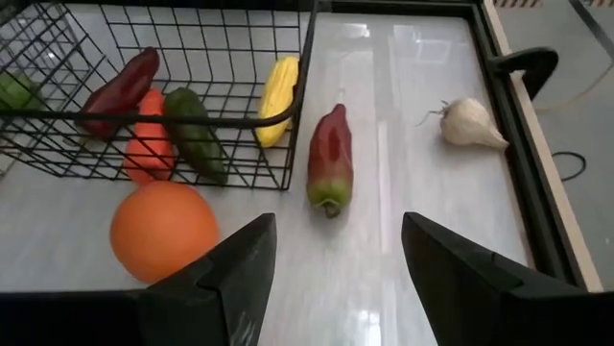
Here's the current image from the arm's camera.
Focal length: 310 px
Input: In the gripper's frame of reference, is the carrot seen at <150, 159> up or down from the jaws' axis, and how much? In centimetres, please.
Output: 2.9 centimetres down
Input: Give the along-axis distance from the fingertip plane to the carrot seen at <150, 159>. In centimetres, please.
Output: around 16.9 centimetres
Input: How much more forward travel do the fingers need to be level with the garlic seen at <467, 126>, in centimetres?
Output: around 20.0 centimetres
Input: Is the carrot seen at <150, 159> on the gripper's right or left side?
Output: left
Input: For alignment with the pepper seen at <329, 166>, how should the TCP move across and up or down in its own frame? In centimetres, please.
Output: 0.5 centimetres to the right / 3.2 centimetres down
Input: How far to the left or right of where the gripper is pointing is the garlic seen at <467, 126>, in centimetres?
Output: 13.9 centimetres to the right
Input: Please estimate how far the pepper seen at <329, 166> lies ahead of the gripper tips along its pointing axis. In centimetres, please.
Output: around 15.8 centimetres
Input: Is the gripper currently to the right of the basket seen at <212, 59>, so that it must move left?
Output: yes
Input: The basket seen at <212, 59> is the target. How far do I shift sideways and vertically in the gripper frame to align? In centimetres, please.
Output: 14.5 centimetres to the left / 5.4 centimetres up
